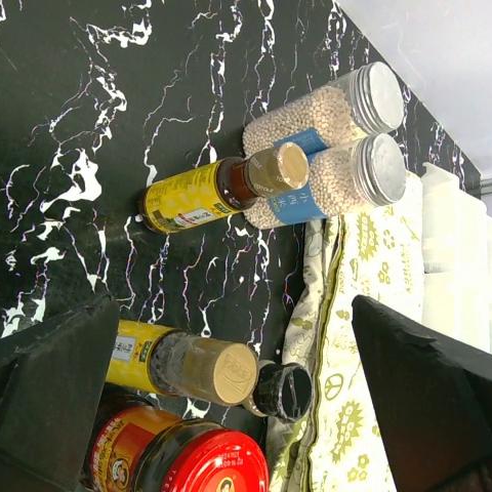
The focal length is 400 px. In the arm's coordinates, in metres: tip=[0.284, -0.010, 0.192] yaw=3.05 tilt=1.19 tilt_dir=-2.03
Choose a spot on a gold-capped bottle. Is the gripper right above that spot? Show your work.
Gold-capped bottle: pixel (190, 364)
Where the gripper would land: (67, 309)
Error right in the picture: about 0.016 m
Error up in the picture: about -0.028 m
Picture right, in the arm's axes = (cos(yaw), sin(yaw)) = (cos(3.05), sin(3.05)) = (-0.996, 0.091)
Picture up, in the arm's axes = (-sin(yaw), cos(yaw)) = (-0.091, -0.996)
Move = error right * picture right + error up * picture up = 0.016 * (-0.996, 0.091) + (-0.028) * (-0.091, -0.996) = (-0.013, 0.029) m
Target = tip + move = (0.284, -0.010) + (-0.013, 0.029) = (0.271, 0.019) m
Length of the move = sqrt((-0.013)^2 + 0.029^2) = 0.032 m
Lined up (within 0.02 m)? 0.032 >= 0.02, so no
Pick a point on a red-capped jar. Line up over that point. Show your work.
Red-capped jar: pixel (190, 461)
Where the gripper would land: (67, 309)
Error right in the picture: about 0.019 m
Error up in the picture: about -0.073 m
Picture right, in the arm's axes = (cos(yaw), sin(yaw)) = (cos(3.05), sin(3.05)) = (-0.996, 0.091)
Picture up, in the arm's axes = (-sin(yaw), cos(yaw)) = (-0.091, -0.996)
Move = error right * picture right + error up * picture up = 0.019 * (-0.996, 0.091) + (-0.073) * (-0.091, -0.996) = (-0.012, 0.074) m
Target = tip + move = (0.284, -0.010) + (-0.012, 0.074) = (0.272, 0.064) m
Length of the move = sqrt((-0.012)^2 + 0.074^2) = 0.075 m
Lined up before moving (within 0.02 m)? 0.075 >= 0.02, so no
